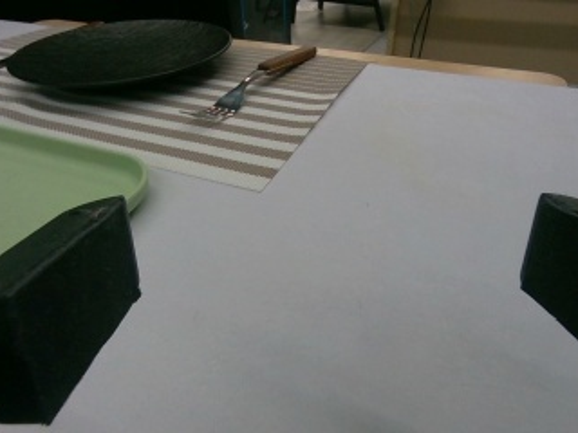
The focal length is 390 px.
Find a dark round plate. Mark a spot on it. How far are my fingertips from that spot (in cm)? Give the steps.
Where the fingertips would meet: pixel (331, 246), depth ≈ 11.2 cm
Dark round plate: pixel (120, 51), depth ≈ 42.2 cm
Forward = object depth - fingertip depth = 42.2 - 11.2 = 31.0 cm
Right of the fingertips ≈ -20.4 cm
Down from the fingertips ≈ -18.9 cm
Straight-line distance = √(forward² + right² + down²) = √(31.0² + (-20.4)² + (-18.9)²) = 41.6 cm
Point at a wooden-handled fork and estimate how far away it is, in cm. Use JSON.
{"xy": [286, 58], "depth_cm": 38.0}
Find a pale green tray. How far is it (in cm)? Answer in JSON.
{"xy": [0, 181], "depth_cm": 23.9}
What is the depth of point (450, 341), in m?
0.155
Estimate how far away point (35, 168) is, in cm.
25.0
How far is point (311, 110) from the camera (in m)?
0.315
